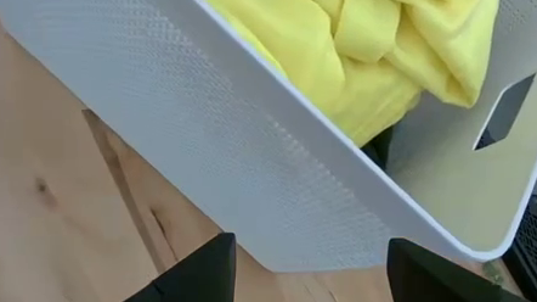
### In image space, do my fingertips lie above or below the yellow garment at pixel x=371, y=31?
below

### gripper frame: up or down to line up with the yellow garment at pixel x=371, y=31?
up

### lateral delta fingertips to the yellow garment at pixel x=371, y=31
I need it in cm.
right: 4.6

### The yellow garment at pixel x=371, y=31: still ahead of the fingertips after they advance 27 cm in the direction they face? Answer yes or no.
no

